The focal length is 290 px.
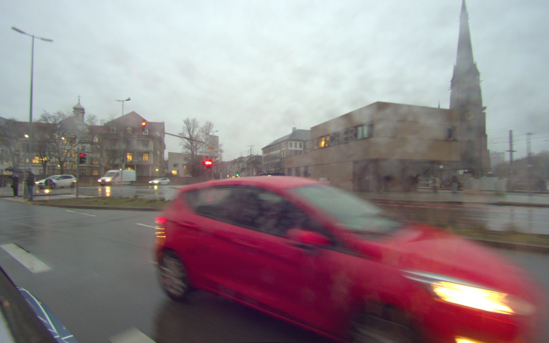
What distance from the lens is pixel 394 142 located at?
24.2m

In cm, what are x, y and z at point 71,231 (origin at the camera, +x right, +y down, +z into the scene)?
(-541, 160, 778)

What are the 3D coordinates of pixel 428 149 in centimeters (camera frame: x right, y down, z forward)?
(1399, -178, 2518)

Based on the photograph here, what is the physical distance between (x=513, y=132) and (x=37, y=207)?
147 ft

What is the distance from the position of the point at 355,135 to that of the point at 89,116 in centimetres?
7869

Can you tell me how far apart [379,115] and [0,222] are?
23.8 m

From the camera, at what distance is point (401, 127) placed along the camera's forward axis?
24387 mm

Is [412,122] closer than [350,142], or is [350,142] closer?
[412,122]

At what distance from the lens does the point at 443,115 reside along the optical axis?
2592cm

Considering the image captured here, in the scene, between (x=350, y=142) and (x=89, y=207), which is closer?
(x=89, y=207)

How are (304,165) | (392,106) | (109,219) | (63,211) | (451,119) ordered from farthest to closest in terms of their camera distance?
(304,165) → (451,119) → (392,106) → (63,211) → (109,219)

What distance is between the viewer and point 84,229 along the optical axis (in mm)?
8121

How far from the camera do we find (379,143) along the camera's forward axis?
2369 centimetres

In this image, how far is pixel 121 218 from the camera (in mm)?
9862

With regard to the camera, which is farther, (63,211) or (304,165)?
(304,165)

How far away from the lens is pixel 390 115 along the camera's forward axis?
79.2 feet

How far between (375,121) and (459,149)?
9094 millimetres

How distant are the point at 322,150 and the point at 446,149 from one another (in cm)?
1206

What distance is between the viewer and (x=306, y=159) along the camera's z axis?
3712 cm

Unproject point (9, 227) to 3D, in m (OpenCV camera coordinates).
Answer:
(-7.69, 1.64, 8.42)

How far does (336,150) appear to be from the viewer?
29939mm

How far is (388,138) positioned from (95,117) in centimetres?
8157

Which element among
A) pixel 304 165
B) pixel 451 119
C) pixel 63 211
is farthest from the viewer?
pixel 304 165
